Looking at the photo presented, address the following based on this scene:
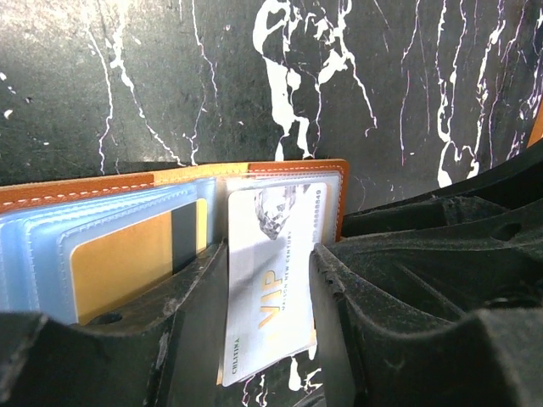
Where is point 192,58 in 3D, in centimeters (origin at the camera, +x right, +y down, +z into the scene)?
(-2.7, -4.9, 12.4)

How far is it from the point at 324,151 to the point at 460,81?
5.09 inches

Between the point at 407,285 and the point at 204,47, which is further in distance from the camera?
the point at 407,285

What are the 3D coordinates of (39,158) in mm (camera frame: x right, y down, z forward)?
(-66, -13, 104)

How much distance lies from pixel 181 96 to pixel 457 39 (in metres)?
0.186

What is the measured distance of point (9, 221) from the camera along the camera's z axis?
9.1cm

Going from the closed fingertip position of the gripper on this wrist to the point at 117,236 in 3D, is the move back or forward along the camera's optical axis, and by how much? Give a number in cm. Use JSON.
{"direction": "back", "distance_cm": 4.0}

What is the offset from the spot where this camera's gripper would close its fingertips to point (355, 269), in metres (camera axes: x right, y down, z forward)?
(0.039, 0.010, 0.013)

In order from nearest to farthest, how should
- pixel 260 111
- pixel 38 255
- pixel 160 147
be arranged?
pixel 38 255 < pixel 160 147 < pixel 260 111

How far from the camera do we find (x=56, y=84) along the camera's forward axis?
0.333 feet

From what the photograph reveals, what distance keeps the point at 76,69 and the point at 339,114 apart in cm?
11.4

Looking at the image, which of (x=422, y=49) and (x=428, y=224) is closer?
(x=428, y=224)

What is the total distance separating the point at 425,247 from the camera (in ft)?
0.459

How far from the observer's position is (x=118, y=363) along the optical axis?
4.9 cm

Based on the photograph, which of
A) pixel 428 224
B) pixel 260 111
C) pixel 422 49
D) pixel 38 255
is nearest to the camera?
pixel 38 255

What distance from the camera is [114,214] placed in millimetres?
107

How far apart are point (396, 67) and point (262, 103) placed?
0.090 meters

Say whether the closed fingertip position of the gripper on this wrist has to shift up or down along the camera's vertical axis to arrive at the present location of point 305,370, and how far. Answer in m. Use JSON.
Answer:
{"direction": "down", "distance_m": 0.080}

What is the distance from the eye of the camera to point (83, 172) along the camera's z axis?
112 mm

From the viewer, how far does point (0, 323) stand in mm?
33

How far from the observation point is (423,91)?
0.703 feet

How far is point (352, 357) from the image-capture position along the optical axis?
0.069m

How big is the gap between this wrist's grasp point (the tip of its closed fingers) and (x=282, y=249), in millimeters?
13

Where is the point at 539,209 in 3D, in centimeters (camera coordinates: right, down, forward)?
(8.8, 0.2, 11.8)

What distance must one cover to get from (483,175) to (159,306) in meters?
0.145

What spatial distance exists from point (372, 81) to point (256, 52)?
2.84 inches

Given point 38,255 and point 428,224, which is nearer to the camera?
point 38,255
